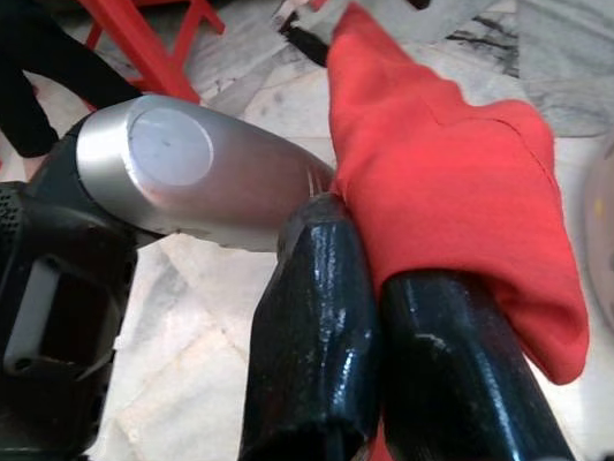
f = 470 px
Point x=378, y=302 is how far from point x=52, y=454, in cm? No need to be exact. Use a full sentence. The direct distance between point x=52, y=454 and point x=378, y=302 works out to 23 centimetres.
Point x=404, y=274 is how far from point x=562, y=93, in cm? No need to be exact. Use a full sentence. The direct distance between point x=562, y=93 and point x=404, y=274 works out to 107 centimetres.
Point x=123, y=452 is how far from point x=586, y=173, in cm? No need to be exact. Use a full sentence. The direct distance between point x=586, y=173 and point x=123, y=452 works out to 106 centimetres.
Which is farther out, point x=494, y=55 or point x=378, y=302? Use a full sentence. Between point x=494, y=55 and point x=378, y=302, the more distant from the lens is point x=494, y=55.
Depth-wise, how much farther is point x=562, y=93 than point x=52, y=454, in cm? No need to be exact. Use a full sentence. The depth of point x=562, y=93 exceeds that of point x=52, y=454 by 73 centimetres.
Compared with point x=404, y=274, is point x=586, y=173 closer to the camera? No
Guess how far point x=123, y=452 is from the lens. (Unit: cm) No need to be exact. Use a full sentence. Point x=123, y=452 lies at roughly 94 centimetres from the camera.
